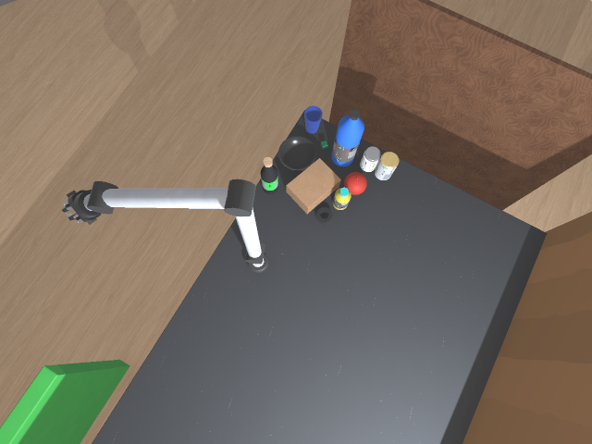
[request] Report the point-to-point distance between the bottle at (347, 139) and the cup at (313, 116). Report lengths in metres. No need to be exact.
[reply] 0.3
[request] Distance from camera to the jar at (370, 159): does it exceed 0.7 m? True or false?
[reply] true
[request] Tell me whether the cup at (313, 116) is closer to the camera than the bottle at (347, 139). True or false?
[reply] false
[request] What's the as-the-crow-flies distance from the jar at (370, 159) to the spot at pixel (346, 154), in metres? No need to be exact.
[reply] 0.1
[request] Need depth of the can at (387, 166) from the camera. Report lengths in metres. No need to be exact.
[reply] 1.5
